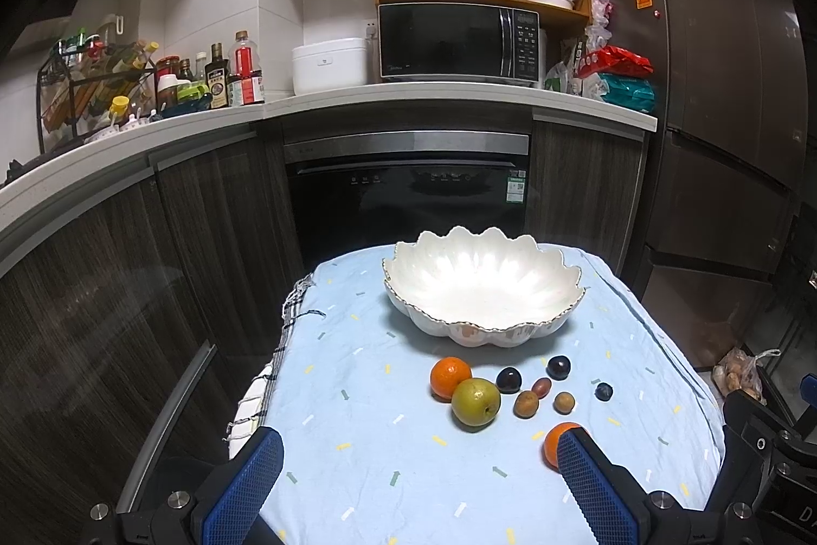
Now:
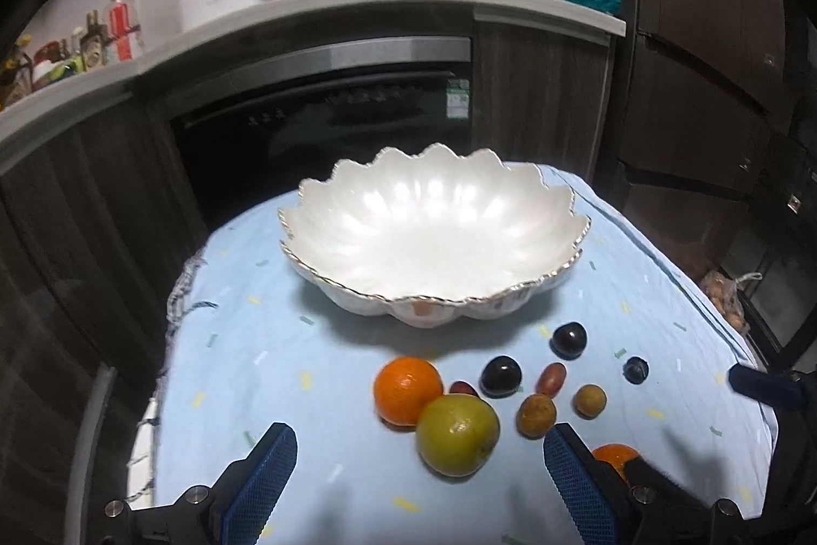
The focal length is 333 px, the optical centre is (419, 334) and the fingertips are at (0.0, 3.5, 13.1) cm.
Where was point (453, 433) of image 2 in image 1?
[473, 396]
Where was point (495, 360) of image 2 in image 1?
[506, 369]
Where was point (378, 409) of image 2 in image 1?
[431, 385]
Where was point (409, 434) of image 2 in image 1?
[448, 404]
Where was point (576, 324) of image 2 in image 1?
[564, 357]
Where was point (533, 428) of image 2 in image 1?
[522, 409]
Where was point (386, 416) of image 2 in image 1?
[436, 389]
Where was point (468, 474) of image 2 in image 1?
[479, 425]
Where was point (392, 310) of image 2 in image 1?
[450, 332]
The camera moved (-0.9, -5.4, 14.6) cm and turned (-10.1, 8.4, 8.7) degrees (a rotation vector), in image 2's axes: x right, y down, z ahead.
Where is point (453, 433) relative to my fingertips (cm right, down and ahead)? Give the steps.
Match in image 1: (473, 396)
Lens distortion: small
Without the rotation = (473, 396) rotated by (10.1, -8.4, -8.7) degrees = (427, 331)
Shift in y = 331 - 433 = -102 px
Pixels from centre = 331 - 334 = -3 px
Depth = (focal length · move down - pixels from centre · move ahead) / shift = (333 · (-5.4) - (-3) · 14.6) / (-102) = (-1798.2 - (-43.8)) / (-102) = -1754.4 / (-102) = 17.2 cm
Right of the camera ≈ 1.8 cm
Down from the camera ≈ 5.3 cm
Offset = (right, down, depth) - fingertips = (1.8, 5.3, 17.2) - (0.0, 3.5, 13.1) = (1.8, 1.8, 4.1) cm
Between the fingers? no
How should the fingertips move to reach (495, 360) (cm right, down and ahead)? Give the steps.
Match in image 1: (506, 369)
Lens distortion: small
Without the rotation = (506, 369) rotated by (10.1, -8.4, -8.7) degrees = (455, 301)
Shift in y = 301 - 360 = -59 px
Pixels from centre = 301 - 334 = -33 px
Depth = (focal length · move down - pixels from centre · move ahead) / shift = (333 · (-5.4) - (-33) · 14.6) / (-59) = (-1798.2 - (-481.8)) / (-59) = -1316.4 / (-59) = 22.3 cm
Right of the camera = (x - centre x) · depth / focal length = (495 - 419) · 22.3 / 333 = 5.1 cm
Down from the camera = (y - centre y) · depth / focal length = (360 - 334) · 22.3 / 333 = 1.7 cm
Offset = (right, down, depth) - fingertips = (5.1, 1.7, 22.3) - (0.0, 3.5, 13.1) = (5.1, -1.8, 9.2) cm
Between the fingers? no
